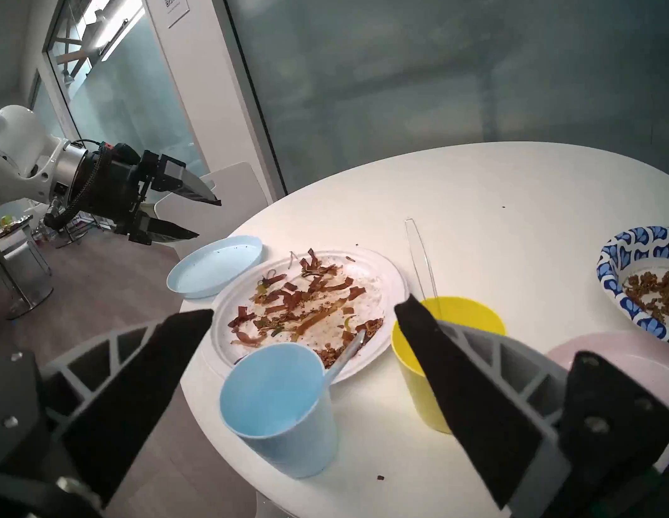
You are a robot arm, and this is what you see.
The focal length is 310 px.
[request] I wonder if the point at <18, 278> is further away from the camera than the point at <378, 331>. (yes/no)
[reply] yes
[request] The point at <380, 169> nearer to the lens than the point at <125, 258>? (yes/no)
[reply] yes
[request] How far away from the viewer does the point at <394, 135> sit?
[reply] 104.6 cm
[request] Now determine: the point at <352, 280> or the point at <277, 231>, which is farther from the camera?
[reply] the point at <277, 231>
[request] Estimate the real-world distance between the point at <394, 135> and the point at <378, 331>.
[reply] 90.0 cm
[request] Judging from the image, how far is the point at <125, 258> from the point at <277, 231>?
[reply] 303.0 cm
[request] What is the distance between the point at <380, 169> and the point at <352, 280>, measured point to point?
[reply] 48.9 cm
